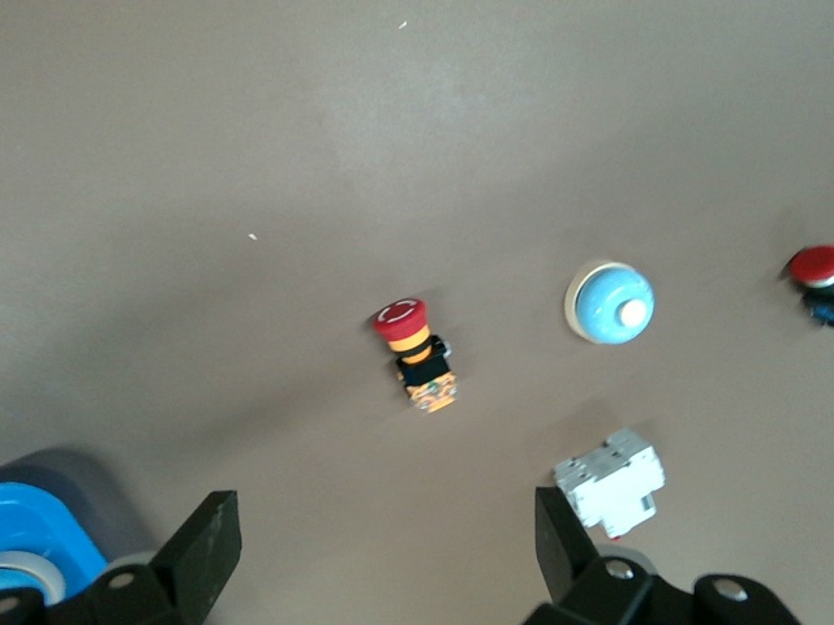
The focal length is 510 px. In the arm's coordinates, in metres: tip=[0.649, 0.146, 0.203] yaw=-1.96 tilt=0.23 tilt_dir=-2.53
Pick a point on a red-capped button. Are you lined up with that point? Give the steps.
Red-capped button: at (417, 353)
Going straight down, the gripper lands at: (345, 331)
Gap right in the picture: about 0.047 m
Gap up in the picture: about -0.011 m
Picture right, in the arm's axes = (cos(yaw), sin(yaw)) = (cos(-1.96), sin(-1.96)) = (-0.379, -0.925)
Picture up, in the arm's axes = (-sin(yaw), cos(yaw)) = (0.925, -0.379)
Move = gap right * picture right + gap up * picture up = 0.047 * (-0.379, -0.925) + (-0.011) * (0.925, -0.379) = (-0.028, -0.039) m
Target = tip + move = (0.649, 0.146) + (-0.028, -0.039) = (0.621, 0.107) m
Length of the move = sqrt((-0.028)^2 + (-0.039)^2) = 0.048 m
Lined up (within 0.02 m)? 0.048 >= 0.02, so no
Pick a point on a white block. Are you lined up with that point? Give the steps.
White block: at (609, 486)
Going straight down, the gripper lands at: (345, 331)
Gap right in the picture: about 0.204 m
Gap up in the picture: about -0.137 m
Picture right, in the arm's axes = (cos(yaw), sin(yaw)) = (cos(-1.96), sin(-1.96)) = (-0.379, -0.925)
Picture up, in the arm's axes = (-sin(yaw), cos(yaw)) = (0.925, -0.379)
Move = gap right * picture right + gap up * picture up = 0.204 * (-0.379, -0.925) + (-0.137) * (0.925, -0.379) = (-0.204, -0.137) m
Target = tip + move = (0.649, 0.146) + (-0.204, -0.137) = (0.445, 0.009) m
Length of the move = sqrt((-0.204)^2 + (-0.137)^2) = 0.246 m
Lined up (within 0.02 m)? 0.246 >= 0.02, so no
